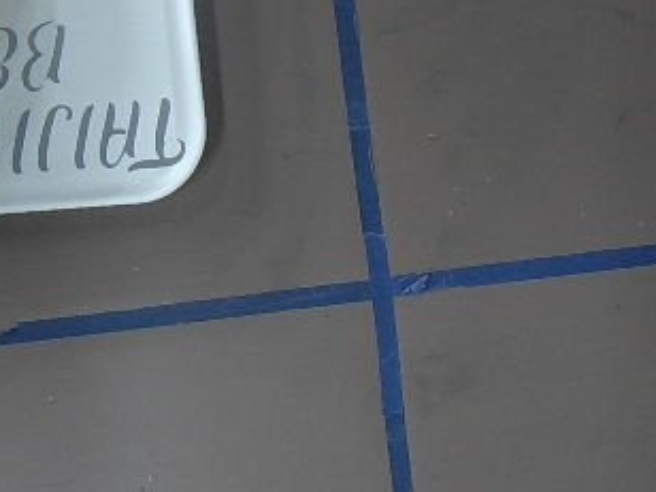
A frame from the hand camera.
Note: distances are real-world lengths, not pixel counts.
Measured point to point, point <209, 77> and point <429, 392> are 7.1 inches apart.
The camera is separated from point <209, 77> by 18.6 inches.
From the lens, point <184, 418> is about 18.8 inches away.
Point <429, 392> sits 18.7 inches from the camera.
From the lens, point <544, 273> is about 18.6 inches away.
Between point <158, 424> and point <544, 273>, the distance is 7.8 inches.
